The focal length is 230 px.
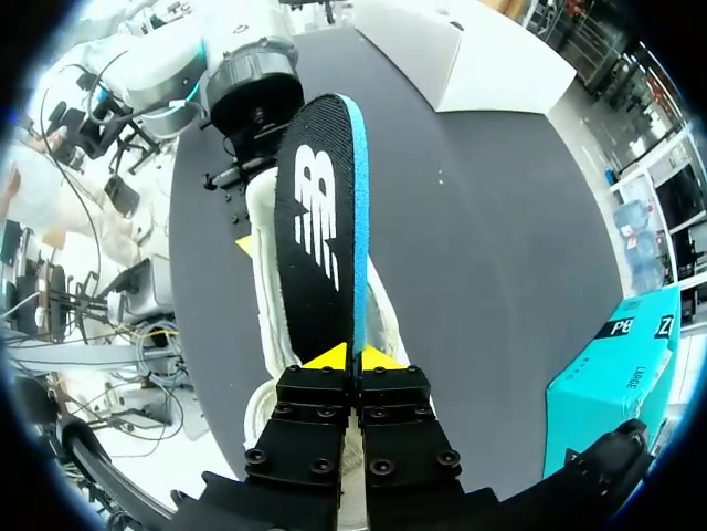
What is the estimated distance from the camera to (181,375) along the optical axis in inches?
27.95

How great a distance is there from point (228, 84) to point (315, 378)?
168mm

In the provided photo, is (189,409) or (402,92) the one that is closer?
(402,92)

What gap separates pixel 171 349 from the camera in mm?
740

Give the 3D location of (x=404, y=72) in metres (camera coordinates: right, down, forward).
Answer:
(0.083, -0.314, 0.291)

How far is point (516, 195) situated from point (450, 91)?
16.5 centimetres

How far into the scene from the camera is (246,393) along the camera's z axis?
0.20 m

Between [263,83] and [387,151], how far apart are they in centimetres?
18.2

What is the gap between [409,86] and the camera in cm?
29.1

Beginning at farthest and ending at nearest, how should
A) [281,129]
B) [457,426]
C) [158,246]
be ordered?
[158,246], [457,426], [281,129]

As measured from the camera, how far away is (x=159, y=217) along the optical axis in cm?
108.5

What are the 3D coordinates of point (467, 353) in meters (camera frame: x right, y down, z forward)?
(0.116, 0.095, 0.207)

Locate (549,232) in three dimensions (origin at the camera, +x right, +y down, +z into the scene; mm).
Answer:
(266, -38, 237)

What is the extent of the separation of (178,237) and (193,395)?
2.645ft

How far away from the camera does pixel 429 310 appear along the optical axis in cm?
21.8

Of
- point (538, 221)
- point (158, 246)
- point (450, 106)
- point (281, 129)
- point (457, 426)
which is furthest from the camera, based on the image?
point (158, 246)

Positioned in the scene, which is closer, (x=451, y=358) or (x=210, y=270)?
(x=451, y=358)

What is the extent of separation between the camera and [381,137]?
26.4 cm

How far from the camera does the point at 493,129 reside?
10.77 inches

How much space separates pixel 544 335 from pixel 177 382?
1132 mm

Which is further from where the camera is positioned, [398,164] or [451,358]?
[398,164]

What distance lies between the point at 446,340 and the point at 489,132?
0.989 feet

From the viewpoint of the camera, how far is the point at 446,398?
0.20 metres
